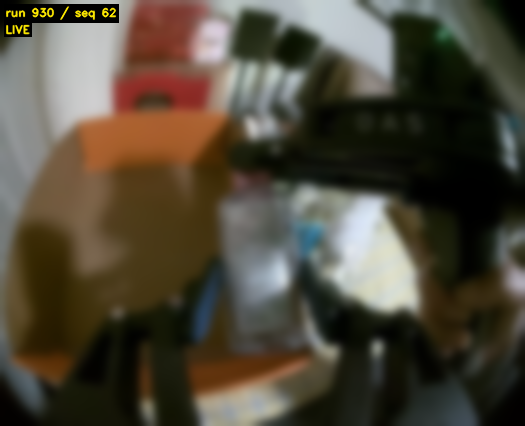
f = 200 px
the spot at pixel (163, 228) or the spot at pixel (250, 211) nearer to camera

the spot at pixel (250, 211)

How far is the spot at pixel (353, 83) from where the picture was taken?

about 809 mm

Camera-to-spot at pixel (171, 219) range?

about 238 mm

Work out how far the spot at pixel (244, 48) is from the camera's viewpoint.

about 564 mm

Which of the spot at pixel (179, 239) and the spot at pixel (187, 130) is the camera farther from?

the spot at pixel (187, 130)

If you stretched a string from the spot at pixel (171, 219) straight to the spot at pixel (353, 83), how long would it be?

about 1057 mm

